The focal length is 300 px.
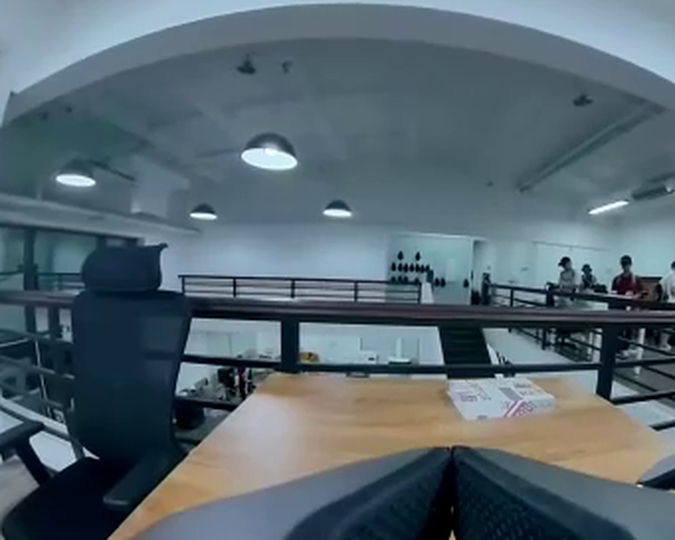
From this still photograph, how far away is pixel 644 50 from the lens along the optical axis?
2.861ft

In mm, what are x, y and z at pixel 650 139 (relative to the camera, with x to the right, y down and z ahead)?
(4696, -2390, 2918)

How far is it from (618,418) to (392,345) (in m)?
6.312

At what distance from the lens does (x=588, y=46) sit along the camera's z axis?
3.104ft

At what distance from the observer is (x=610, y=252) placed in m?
4.691

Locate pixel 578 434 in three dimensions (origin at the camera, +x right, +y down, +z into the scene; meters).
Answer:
(0.509, 0.372, 0.453)

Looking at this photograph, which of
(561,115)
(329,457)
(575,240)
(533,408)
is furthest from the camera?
(575,240)

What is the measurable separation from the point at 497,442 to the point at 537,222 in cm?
672.0

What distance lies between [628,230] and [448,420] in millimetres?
7101

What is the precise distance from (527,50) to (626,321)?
4.706 ft

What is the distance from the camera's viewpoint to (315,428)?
63.9 centimetres

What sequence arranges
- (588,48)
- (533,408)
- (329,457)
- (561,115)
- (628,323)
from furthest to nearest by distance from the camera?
1. (561,115)
2. (588,48)
3. (628,323)
4. (533,408)
5. (329,457)

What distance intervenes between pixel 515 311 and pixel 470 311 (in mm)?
182

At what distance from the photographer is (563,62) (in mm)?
1115

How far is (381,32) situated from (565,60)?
0.953m

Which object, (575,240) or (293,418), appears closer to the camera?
(293,418)

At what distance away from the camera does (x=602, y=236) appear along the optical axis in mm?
4800

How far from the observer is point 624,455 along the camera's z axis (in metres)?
0.334

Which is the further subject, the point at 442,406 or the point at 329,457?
the point at 442,406

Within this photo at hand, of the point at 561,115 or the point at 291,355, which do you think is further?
the point at 561,115

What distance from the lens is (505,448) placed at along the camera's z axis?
467 mm

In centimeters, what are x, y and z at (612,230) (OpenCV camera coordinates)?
(580.8, -107.8, 469.0)

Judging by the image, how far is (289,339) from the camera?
1172 millimetres
